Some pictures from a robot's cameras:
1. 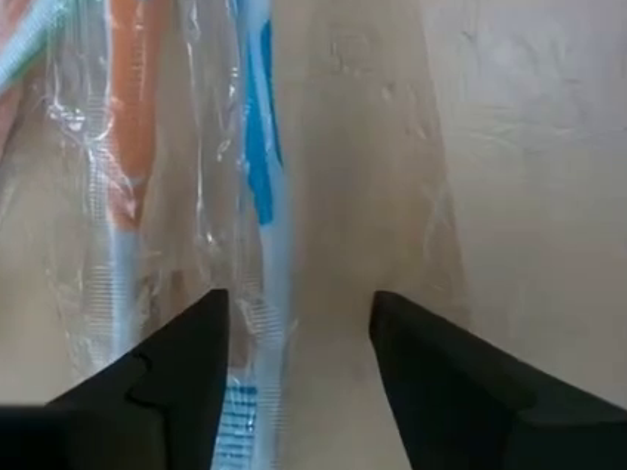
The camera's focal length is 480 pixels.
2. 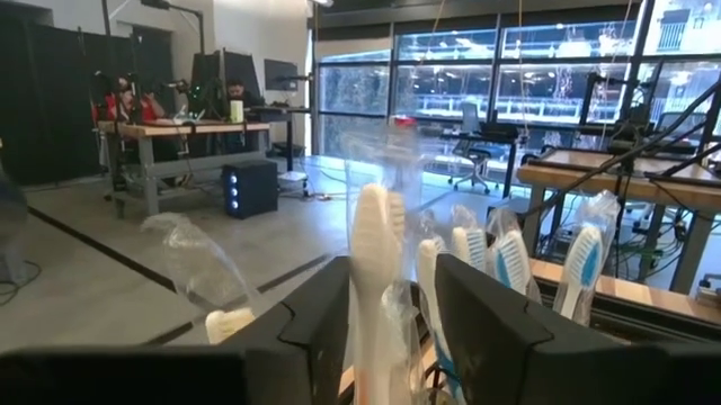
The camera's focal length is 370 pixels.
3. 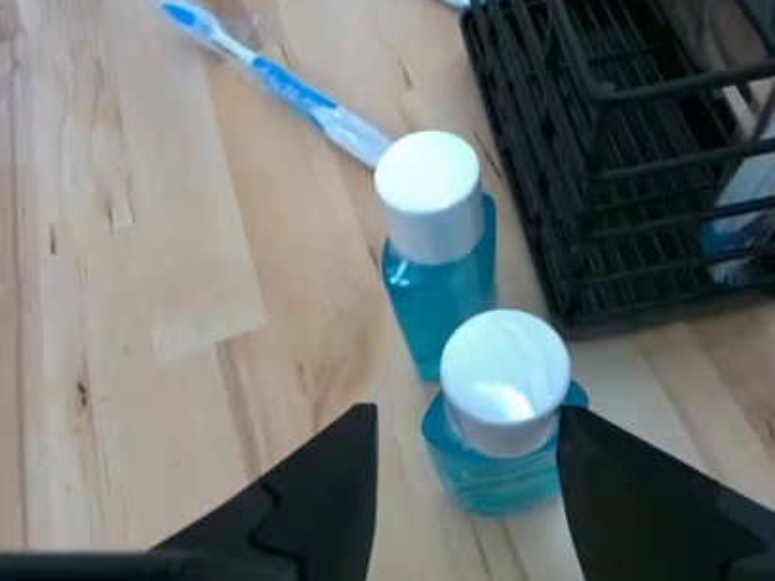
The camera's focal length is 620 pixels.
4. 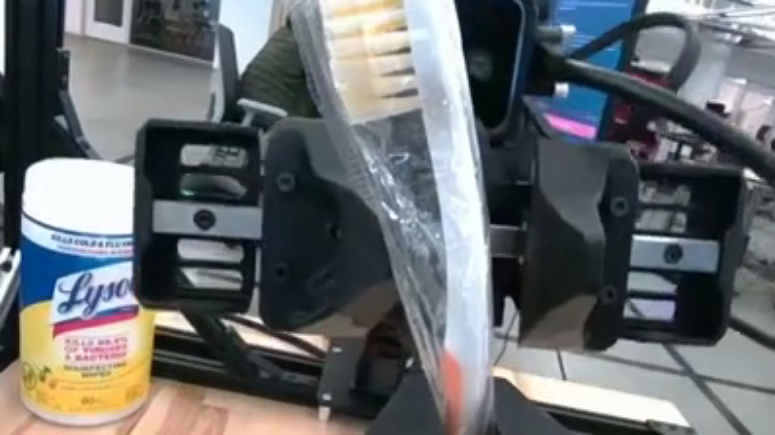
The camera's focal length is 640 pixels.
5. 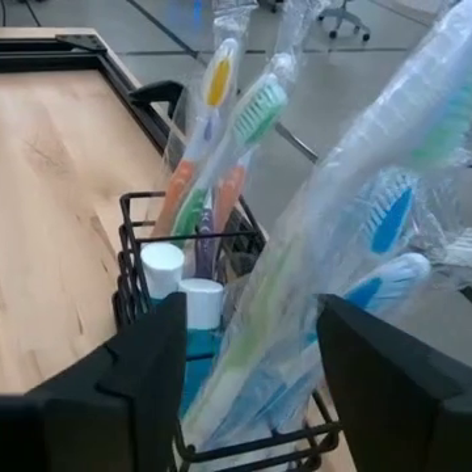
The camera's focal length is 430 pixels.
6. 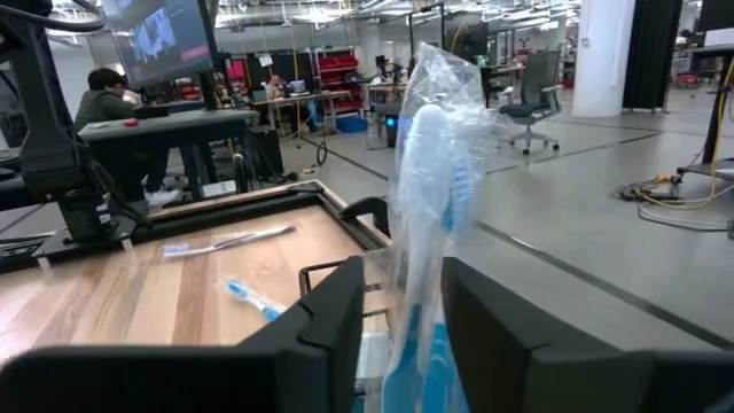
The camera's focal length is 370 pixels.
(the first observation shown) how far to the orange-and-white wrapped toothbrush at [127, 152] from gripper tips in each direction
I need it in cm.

4.0 centimeters to the left, then 3.3 centimeters up, then 1.2 centimeters forward.

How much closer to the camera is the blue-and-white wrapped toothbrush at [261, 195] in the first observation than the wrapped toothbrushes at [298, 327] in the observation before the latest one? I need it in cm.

2.9 centimeters.

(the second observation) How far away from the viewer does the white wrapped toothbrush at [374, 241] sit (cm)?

About 11.0 centimeters.

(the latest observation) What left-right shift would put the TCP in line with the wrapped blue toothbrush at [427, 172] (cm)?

0.6 centimeters to the right.

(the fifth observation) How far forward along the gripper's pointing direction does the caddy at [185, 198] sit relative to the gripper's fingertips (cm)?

About 12.1 centimeters.

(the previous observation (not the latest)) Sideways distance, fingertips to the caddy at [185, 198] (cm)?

2.5 centimeters to the left.

